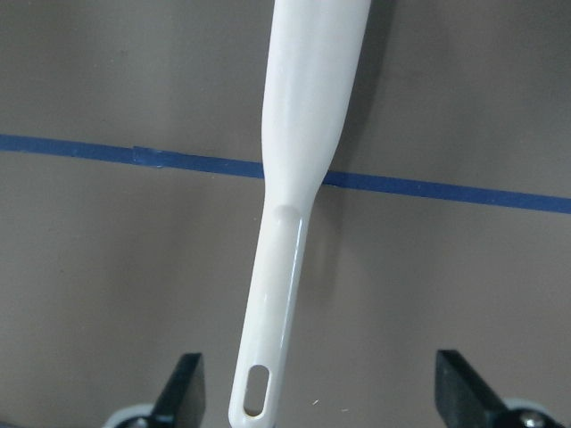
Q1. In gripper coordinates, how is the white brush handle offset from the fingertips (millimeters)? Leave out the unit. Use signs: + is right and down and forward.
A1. (0, -128, 18)

